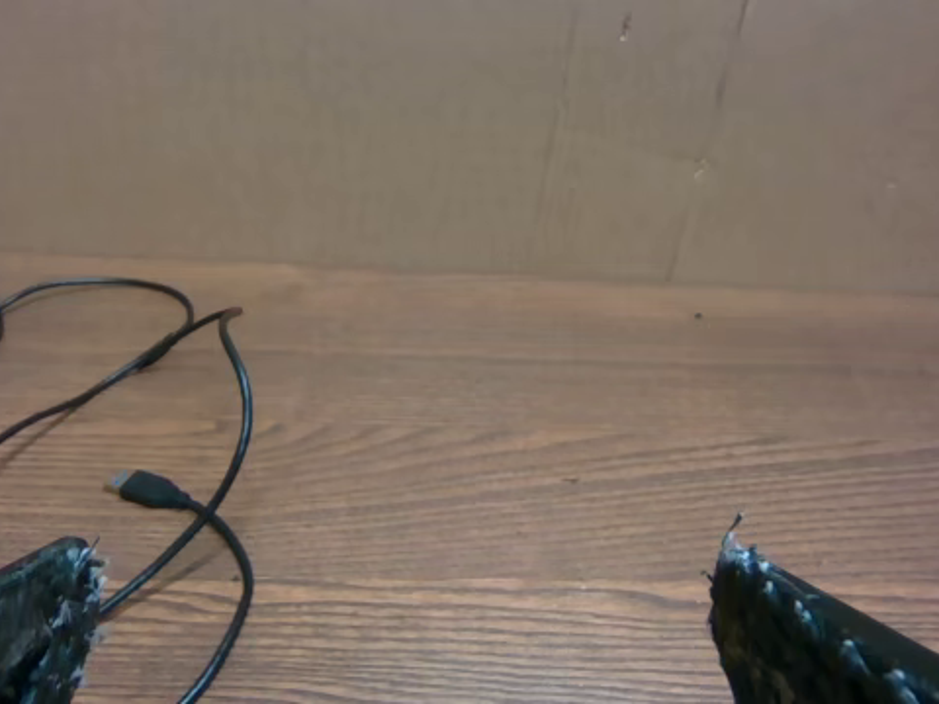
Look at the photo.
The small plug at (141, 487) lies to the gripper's left.
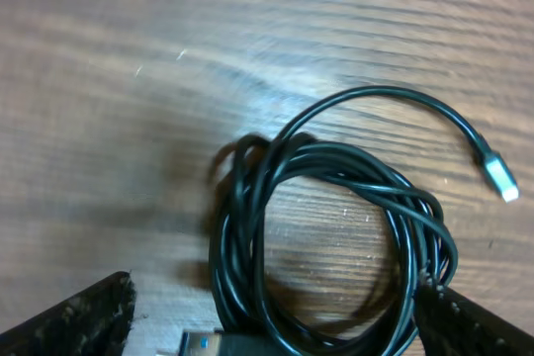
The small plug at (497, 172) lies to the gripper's right.
